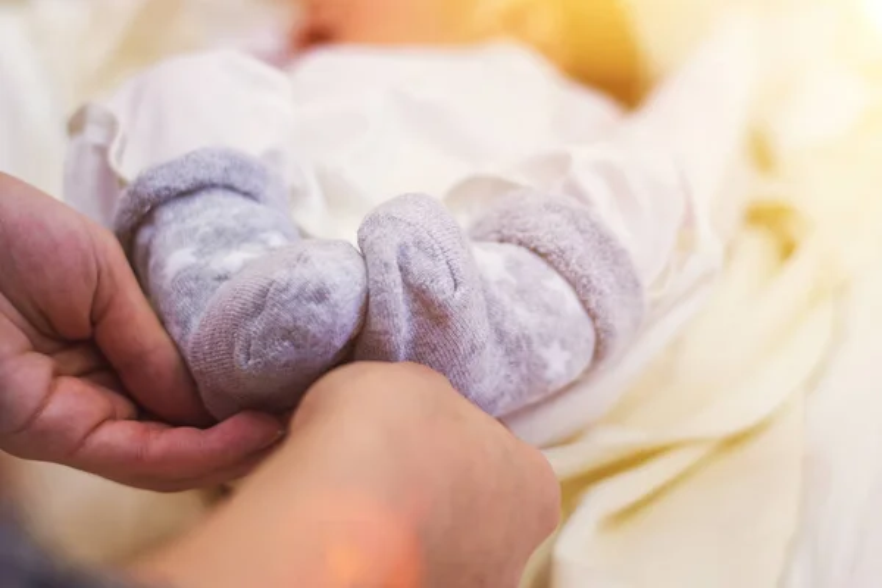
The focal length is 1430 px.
(1) What is the direct line distance between the sock cuff at pixel (575, 260) and the gray knitted sock at pixel (497, 294)?
Solution: Approx. 3.2 centimeters
(2) What's the camera's distance to the gray knitted sock at pixel (497, 294)?
Solution: Approx. 40.1 centimeters
(3) What gripper opening do I need for the gray knitted sock at pixel (497, 294)?
Solution: Approx. 6.0 centimeters
